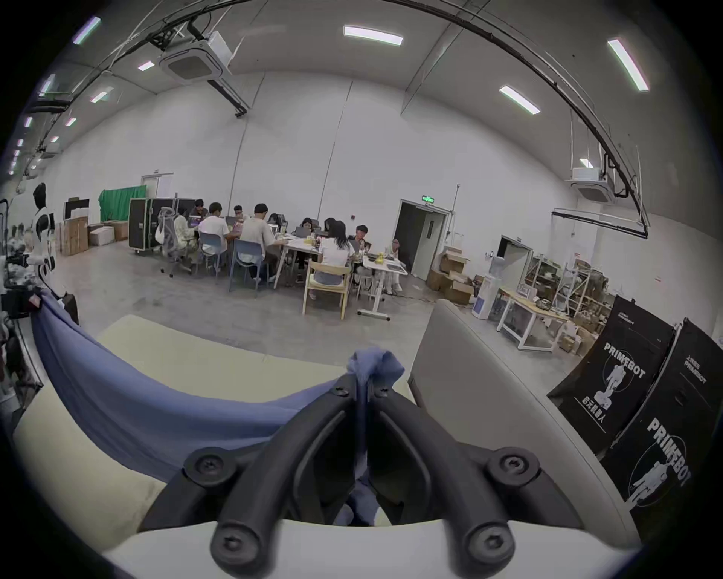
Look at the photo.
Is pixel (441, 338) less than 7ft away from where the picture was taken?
yep
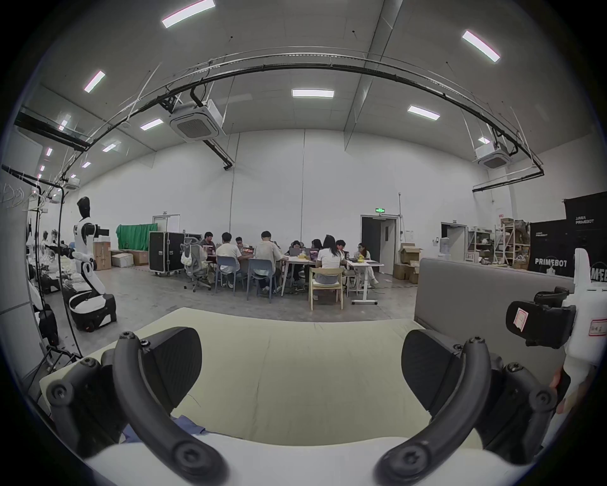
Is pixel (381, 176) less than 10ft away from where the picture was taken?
nope
